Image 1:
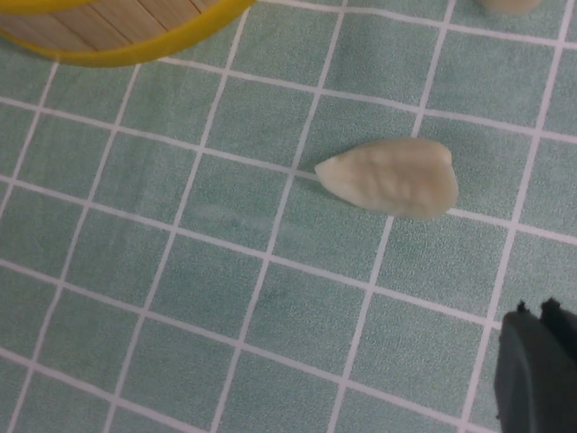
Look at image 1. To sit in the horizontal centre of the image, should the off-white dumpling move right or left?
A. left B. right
A.
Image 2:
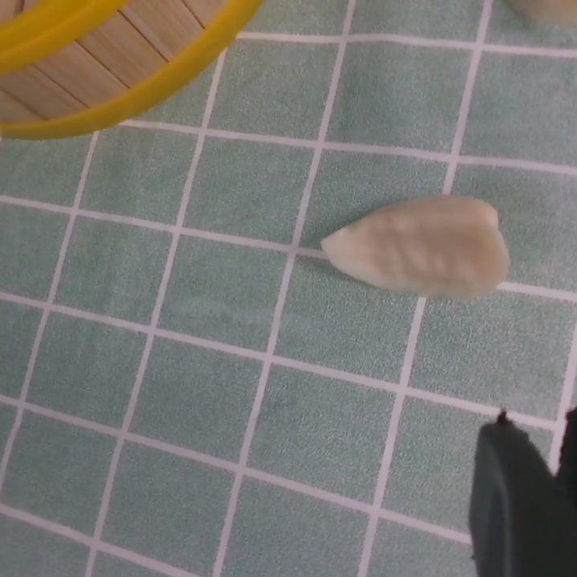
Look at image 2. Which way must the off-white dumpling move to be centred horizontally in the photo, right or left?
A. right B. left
B.
